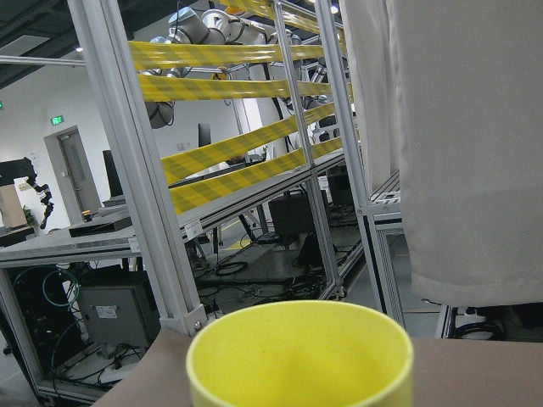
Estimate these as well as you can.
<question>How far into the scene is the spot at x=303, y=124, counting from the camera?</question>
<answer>About 7.1 ft.</answer>
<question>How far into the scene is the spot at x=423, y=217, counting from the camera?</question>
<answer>About 2.8 ft.</answer>
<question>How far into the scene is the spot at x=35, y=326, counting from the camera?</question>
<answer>About 6.6 ft.</answer>
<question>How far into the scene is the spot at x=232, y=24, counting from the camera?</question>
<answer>About 6.3 ft.</answer>
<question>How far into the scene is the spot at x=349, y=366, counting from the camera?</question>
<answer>About 0.5 ft.</answer>
